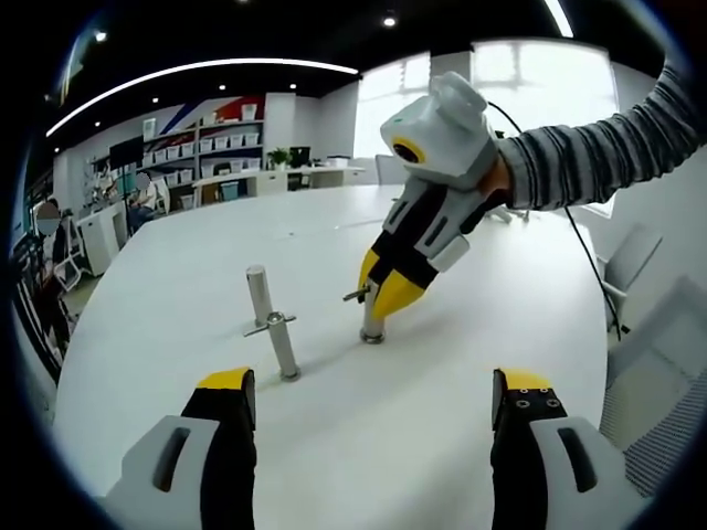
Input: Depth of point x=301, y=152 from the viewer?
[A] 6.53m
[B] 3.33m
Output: B
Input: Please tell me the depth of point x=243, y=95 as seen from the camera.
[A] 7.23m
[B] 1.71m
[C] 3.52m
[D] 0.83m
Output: C
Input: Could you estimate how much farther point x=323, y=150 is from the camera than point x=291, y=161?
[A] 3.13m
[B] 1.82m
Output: B
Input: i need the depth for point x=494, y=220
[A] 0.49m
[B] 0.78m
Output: B
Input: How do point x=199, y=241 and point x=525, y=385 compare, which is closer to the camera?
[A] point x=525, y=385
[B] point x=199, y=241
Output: A
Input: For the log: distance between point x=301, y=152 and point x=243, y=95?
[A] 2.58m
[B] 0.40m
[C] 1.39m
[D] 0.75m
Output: A
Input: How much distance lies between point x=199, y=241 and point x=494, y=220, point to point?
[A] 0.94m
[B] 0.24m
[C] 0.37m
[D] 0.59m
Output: A
